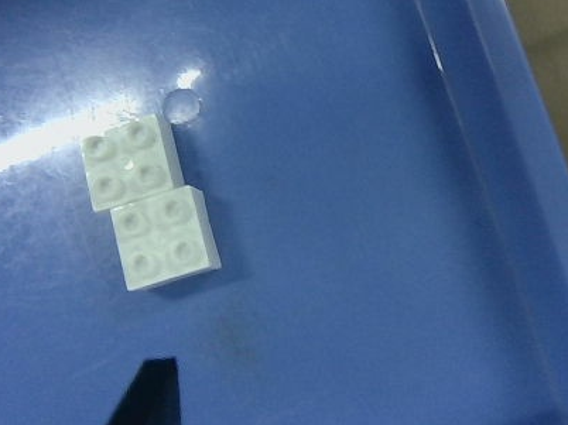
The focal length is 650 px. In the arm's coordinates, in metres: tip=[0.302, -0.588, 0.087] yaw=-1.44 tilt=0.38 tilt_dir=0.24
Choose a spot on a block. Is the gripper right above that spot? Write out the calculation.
Block: pixel (164, 239)
Where the gripper would land: (371, 356)
Gap right in the picture ≈ -0.075 m
Gap up in the picture ≈ 0.043 m
Picture right, in the arm's axes = (cos(yaw), sin(yaw)) = (cos(-1.44), sin(-1.44)) = (0.130, -0.991)
Picture up, in the arm's axes = (-sin(yaw), cos(yaw)) = (0.991, 0.130)
Move = gap right × picture right + gap up × picture up = -0.075 × (0.130, -0.991) + 0.043 × (0.991, 0.130) = (0.033, 0.080) m
New position = tip + move = (0.302, -0.588) + (0.033, 0.080) = (0.335, -0.508) m
Distance to move = √(0.033² + 0.080²) = 0.087 m
Lined up (within 0.02 m)? 0.087 ≥ 0.02, so no
